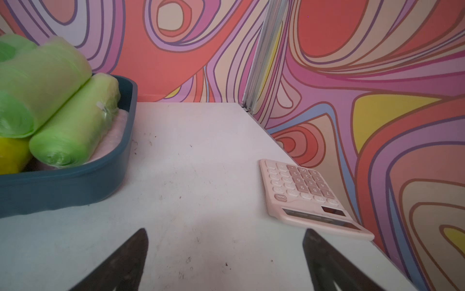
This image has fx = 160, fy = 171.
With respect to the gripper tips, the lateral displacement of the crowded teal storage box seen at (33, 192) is 17 centimetres to the left.
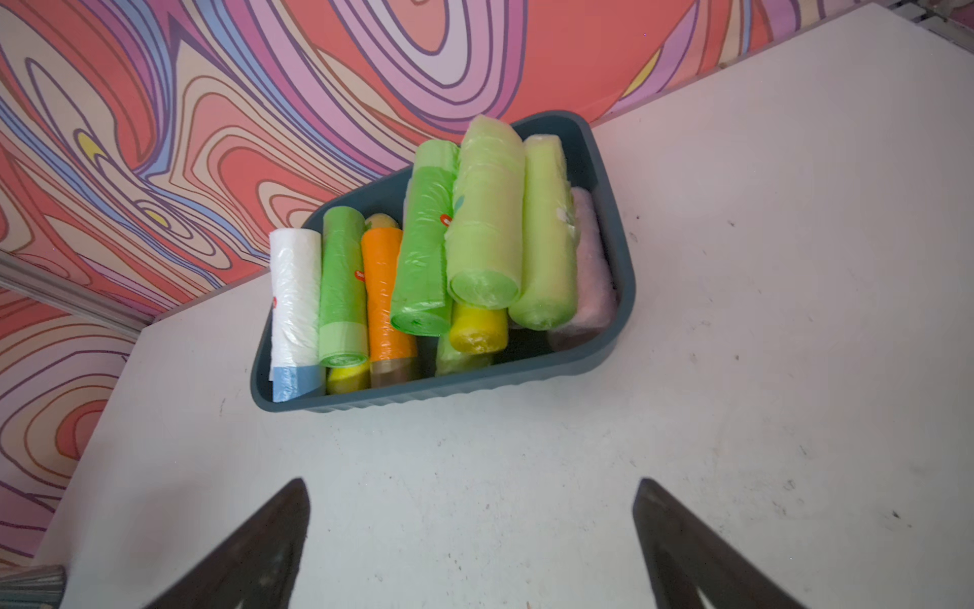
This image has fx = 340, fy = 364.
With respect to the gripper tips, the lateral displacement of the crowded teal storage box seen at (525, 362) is 4 centimetres to the right.
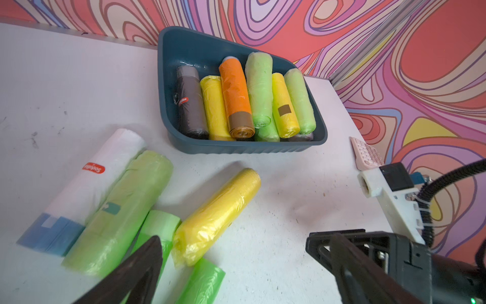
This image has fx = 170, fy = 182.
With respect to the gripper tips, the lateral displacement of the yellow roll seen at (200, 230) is 6 centimetres to the left.
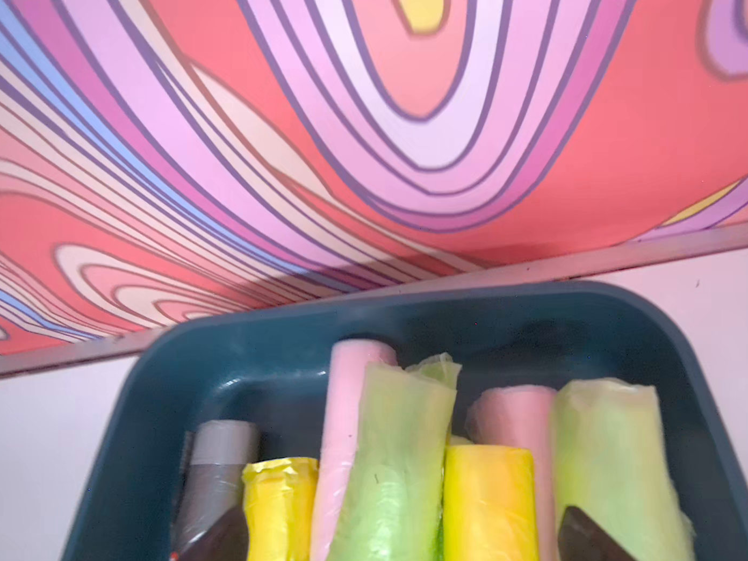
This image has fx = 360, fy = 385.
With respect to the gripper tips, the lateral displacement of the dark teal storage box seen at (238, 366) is 14 centimetres to the left.
